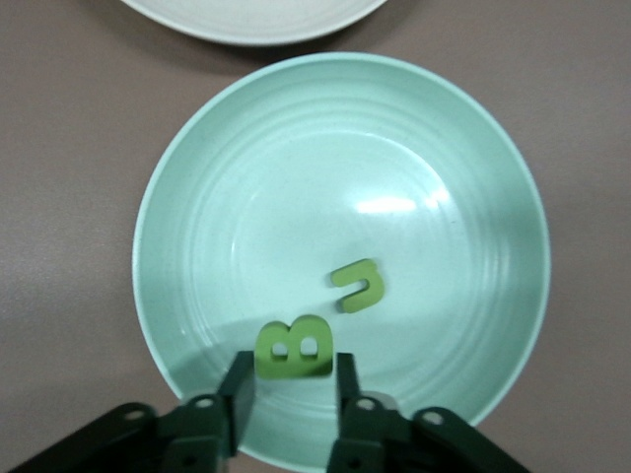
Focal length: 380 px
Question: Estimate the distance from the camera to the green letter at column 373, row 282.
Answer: 194 mm

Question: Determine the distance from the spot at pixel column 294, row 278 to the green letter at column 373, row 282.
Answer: 40 mm

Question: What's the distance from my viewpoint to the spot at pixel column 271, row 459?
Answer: 173 mm

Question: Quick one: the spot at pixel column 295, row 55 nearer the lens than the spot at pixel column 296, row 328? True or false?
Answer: False

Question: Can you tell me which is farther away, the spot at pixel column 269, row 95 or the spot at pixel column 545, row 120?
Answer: The spot at pixel column 545, row 120

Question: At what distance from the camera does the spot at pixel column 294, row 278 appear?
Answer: 197 mm

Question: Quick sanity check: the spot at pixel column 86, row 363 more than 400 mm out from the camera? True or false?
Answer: False

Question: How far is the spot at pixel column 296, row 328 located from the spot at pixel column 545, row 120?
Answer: 186 mm

